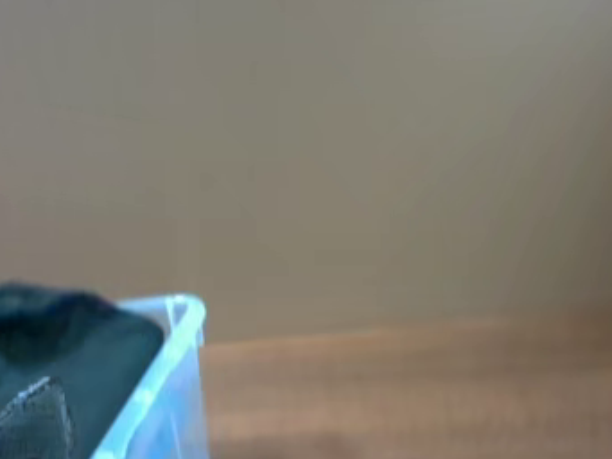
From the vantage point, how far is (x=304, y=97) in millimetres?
586

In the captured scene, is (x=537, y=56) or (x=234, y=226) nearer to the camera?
(x=537, y=56)

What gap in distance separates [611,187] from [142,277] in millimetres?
521

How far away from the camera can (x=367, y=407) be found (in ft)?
1.696

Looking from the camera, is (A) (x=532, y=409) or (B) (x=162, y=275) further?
(B) (x=162, y=275)

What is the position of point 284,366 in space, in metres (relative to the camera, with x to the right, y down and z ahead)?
(-0.020, 0.140, 0.611)

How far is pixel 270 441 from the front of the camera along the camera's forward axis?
19.52 inches

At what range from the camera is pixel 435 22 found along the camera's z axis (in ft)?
1.791

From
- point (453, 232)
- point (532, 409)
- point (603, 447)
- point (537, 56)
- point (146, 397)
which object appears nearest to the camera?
point (146, 397)

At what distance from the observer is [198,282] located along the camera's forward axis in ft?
2.199

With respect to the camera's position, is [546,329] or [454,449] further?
[546,329]

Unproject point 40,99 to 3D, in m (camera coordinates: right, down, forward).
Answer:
(-0.267, -0.133, 0.612)

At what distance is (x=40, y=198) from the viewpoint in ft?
2.139

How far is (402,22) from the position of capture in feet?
1.800

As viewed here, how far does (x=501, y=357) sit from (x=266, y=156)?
31.0 cm

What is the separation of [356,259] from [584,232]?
251mm

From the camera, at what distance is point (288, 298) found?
666mm

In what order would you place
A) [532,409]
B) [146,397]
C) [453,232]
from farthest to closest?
[453,232] > [532,409] > [146,397]

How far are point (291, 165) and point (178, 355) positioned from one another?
0.932 feet

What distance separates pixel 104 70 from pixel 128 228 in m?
0.169

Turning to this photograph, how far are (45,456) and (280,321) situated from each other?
0.590 metres

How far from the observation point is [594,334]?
0.561 m

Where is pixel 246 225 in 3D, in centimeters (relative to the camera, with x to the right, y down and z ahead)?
(-6.2, -0.6, 64.1)
